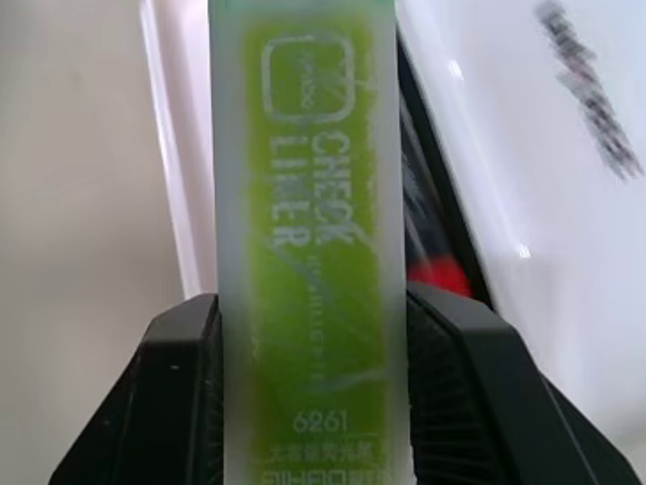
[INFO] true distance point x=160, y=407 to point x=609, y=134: 6 in
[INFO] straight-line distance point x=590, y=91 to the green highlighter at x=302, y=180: 5 in
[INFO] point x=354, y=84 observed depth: 3 in
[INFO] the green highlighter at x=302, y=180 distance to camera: 3 in
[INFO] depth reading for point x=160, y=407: 3 in
